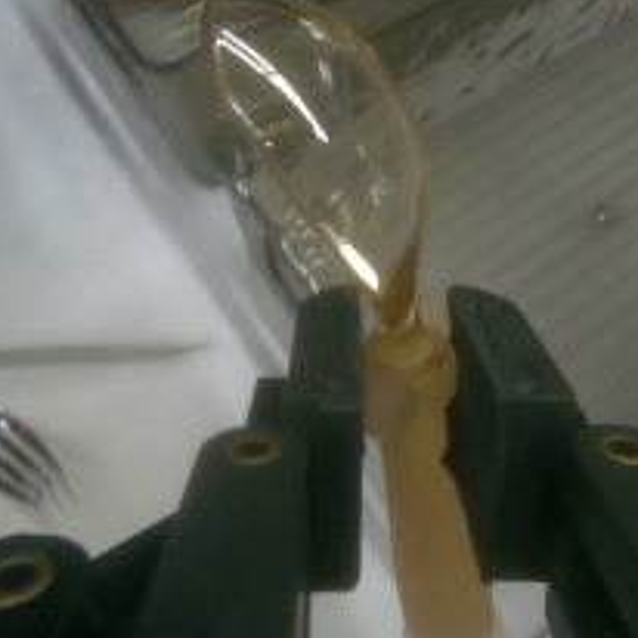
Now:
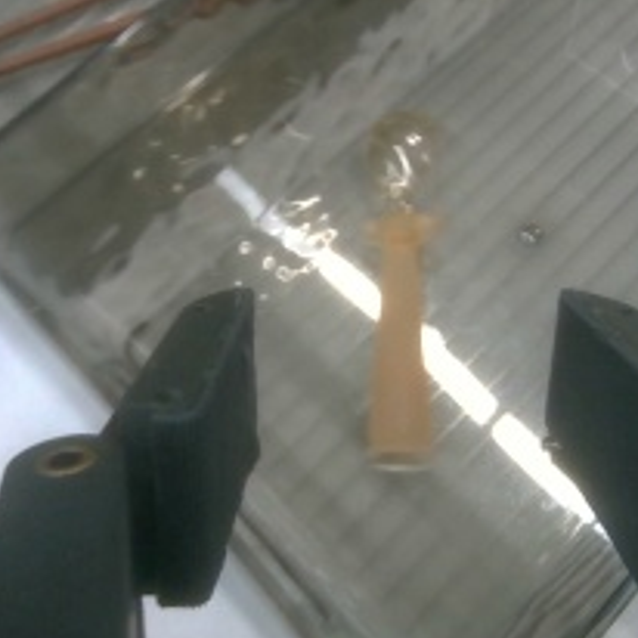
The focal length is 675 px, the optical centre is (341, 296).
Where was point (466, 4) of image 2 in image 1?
[584, 14]
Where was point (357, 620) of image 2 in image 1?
hidden
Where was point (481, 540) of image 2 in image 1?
hidden
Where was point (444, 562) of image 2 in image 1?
hidden
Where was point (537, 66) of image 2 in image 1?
[632, 78]
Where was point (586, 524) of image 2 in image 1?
hidden
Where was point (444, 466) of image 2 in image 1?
hidden
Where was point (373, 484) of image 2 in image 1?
hidden
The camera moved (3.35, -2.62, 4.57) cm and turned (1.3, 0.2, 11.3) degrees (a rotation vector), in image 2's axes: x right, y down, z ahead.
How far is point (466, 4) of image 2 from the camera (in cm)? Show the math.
In image 1: (584, 14)
Lens distortion: small
With the camera's turn undone = (584, 14) rotated by (-1.3, -0.2, -11.3) degrees = (521, -9)
Disparity in x = 521 − 466 = 55 px
Pixels from centre = 521 − 341 = 180 px
Depth = (focal length × move right − pixels from centre × move ahead) ÷ disparity = (675 × 3.35 − 180 × 4.57) ÷ 55 = (2261.25 − 822.6) ÷ 55 = 1438.65 ÷ 55 = 26.2 cm
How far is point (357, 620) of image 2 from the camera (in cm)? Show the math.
In image 1: hidden, so can't triangulate
Estimated depth ≈ 19.3 cm
